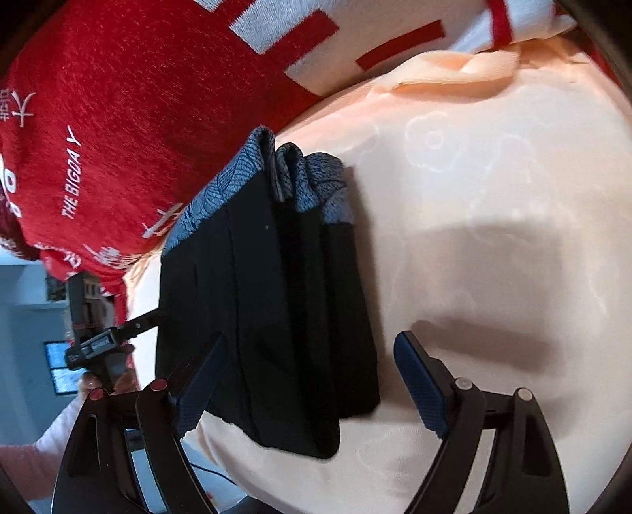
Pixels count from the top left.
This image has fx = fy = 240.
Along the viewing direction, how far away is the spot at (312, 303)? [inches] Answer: 5.2
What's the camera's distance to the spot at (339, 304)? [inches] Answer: 5.3
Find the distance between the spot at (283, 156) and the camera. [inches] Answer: 5.6
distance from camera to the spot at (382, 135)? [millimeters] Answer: 143
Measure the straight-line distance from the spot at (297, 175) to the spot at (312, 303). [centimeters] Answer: 7.8
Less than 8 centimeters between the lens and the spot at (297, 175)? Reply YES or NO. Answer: NO
